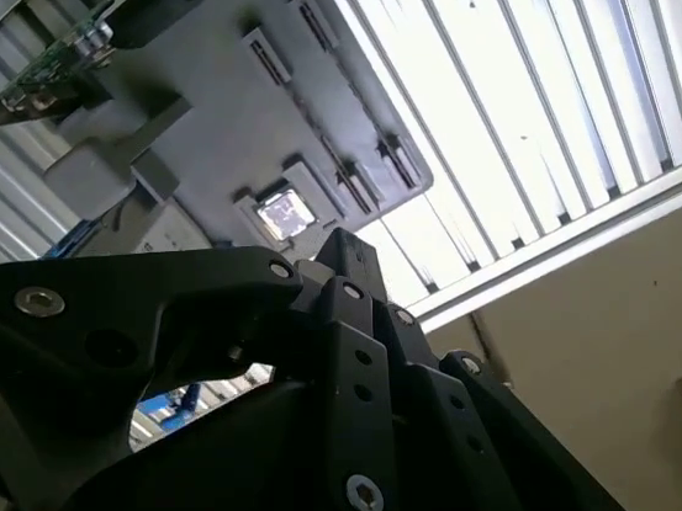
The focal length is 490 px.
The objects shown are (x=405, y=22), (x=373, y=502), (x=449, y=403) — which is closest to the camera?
(x=373, y=502)

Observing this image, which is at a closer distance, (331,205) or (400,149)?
(400,149)

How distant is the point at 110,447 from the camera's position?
0.068 metres

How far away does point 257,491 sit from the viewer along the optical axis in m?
0.064

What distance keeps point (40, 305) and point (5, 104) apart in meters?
0.245

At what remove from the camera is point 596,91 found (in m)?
0.342

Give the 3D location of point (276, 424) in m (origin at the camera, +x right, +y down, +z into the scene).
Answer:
(-0.010, 0.027, 0.076)

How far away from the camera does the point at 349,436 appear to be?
0.070 m

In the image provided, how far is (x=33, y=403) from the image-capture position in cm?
6.6

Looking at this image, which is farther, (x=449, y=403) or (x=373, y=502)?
(x=449, y=403)

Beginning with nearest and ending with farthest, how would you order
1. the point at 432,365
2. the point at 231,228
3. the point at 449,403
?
the point at 449,403
the point at 432,365
the point at 231,228

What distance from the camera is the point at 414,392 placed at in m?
0.095

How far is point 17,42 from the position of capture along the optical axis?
12.54 inches

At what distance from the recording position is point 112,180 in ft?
0.712

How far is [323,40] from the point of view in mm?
297

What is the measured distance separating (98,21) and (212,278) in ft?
0.707

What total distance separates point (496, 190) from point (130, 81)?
0.274m

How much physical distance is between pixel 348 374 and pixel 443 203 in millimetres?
315

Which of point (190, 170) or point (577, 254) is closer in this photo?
point (190, 170)

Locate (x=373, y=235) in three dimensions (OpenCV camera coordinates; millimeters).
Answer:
(26, -16, 396)

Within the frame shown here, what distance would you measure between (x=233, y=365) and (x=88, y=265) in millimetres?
35

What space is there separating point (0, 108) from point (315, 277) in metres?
0.226

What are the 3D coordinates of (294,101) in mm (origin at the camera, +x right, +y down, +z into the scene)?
(-32, -104, 332)
